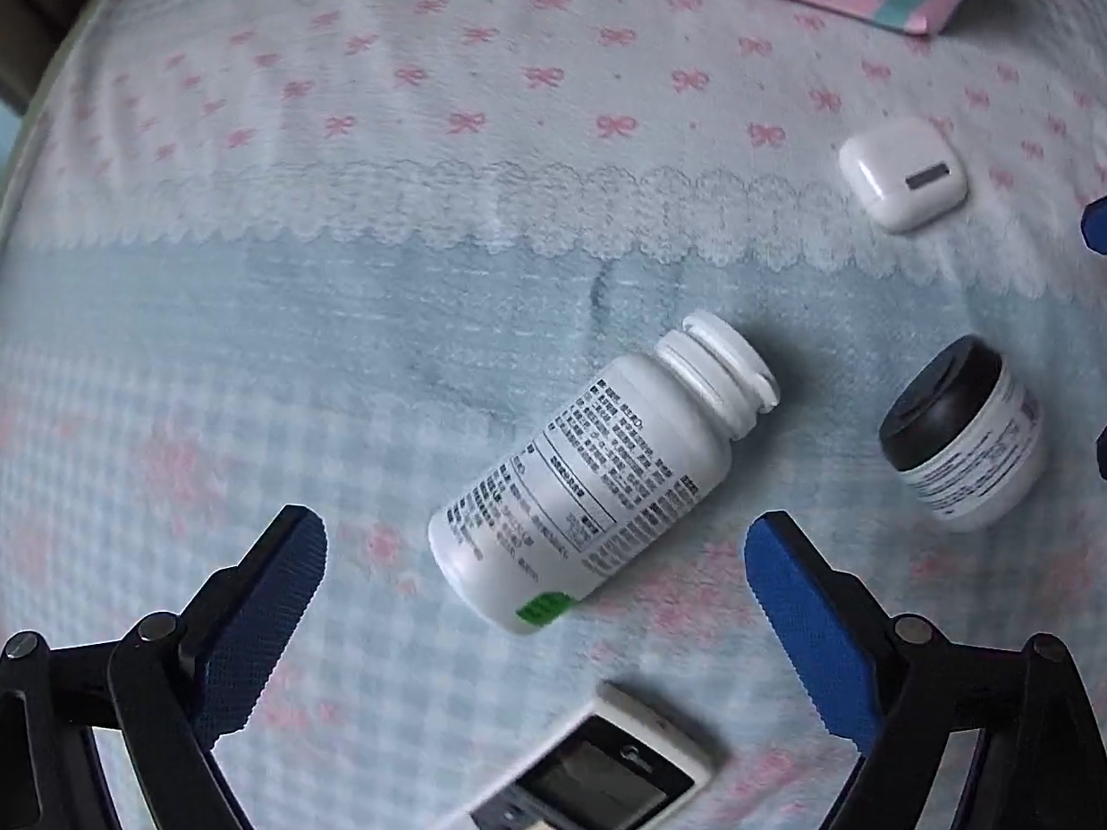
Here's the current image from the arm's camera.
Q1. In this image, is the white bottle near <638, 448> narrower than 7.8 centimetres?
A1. yep

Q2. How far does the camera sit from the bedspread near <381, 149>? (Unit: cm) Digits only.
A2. 21.2

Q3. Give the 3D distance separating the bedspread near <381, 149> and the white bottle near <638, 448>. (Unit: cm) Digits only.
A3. 16.2

